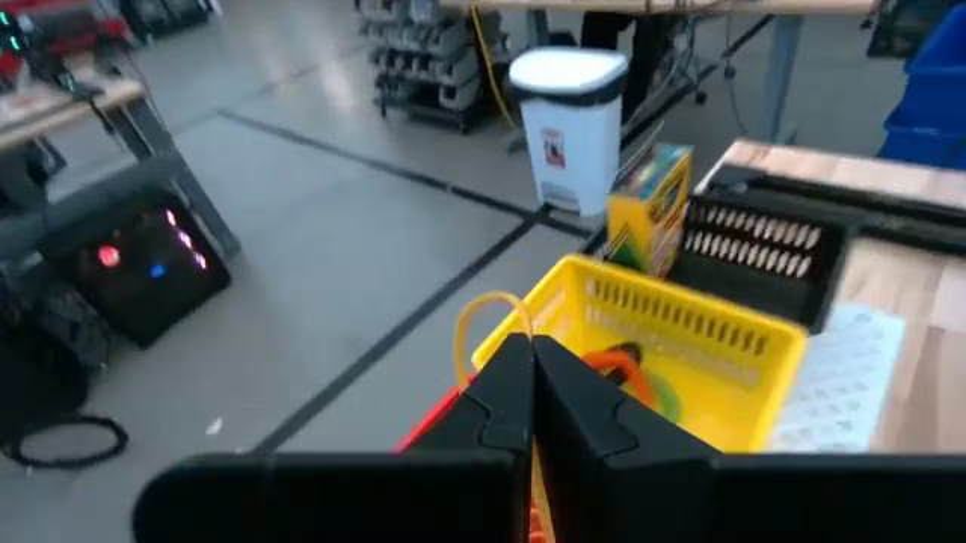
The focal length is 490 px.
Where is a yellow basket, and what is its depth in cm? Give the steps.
Pixel: (722, 352)
Edge pixels: (530, 294), (784, 398)
Span in pixels = √((784 − 530)² + (398 − 294)²) = 274 px
True span ≈ 15.4 cm
Distance from the camera = focal length × true span / span in pixels = 490 × 15.4 / 274 = 27.5 cm
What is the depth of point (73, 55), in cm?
208.2
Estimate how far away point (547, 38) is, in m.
2.457
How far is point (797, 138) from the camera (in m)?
2.011
